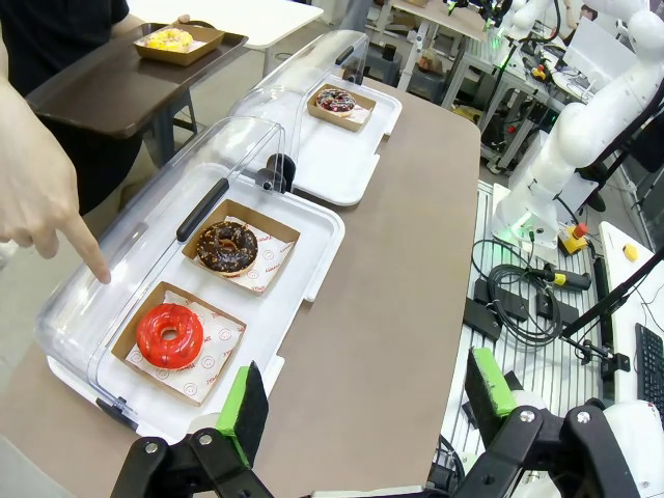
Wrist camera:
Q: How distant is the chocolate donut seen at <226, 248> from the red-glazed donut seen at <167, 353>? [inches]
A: 7.4 in
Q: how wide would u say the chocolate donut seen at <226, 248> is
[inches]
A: 3.6 in
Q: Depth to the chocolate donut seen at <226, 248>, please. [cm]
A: 55.8 cm
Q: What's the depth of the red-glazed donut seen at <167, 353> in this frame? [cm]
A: 43.6 cm
